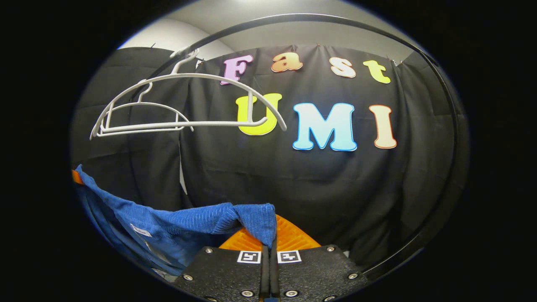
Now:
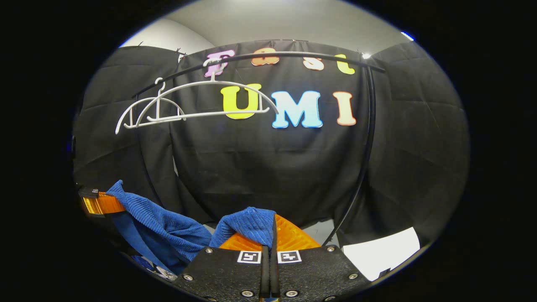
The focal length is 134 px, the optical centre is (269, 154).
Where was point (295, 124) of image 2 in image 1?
[322, 146]
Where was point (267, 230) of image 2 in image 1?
on the gripper
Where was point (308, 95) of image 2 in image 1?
[339, 109]
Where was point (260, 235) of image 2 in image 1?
on the gripper
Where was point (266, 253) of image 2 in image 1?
on the gripper
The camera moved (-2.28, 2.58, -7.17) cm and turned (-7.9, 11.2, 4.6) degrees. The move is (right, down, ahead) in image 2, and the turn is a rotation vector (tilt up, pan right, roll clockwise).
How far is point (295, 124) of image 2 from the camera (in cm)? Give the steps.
In image 1: (322, 146)
Lens distortion: small
Without the rotation = (322, 146) rotated by (7.9, -11.2, -4.6) degrees = (293, 125)
Parallax in x = 293 - 295 = -2 px, too small to triangulate
Depth by eye ≈ 78.9 cm
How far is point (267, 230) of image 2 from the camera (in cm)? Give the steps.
In image 1: it moves with the camera, so can't triangulate
Depth by eye ≈ 9.7 cm
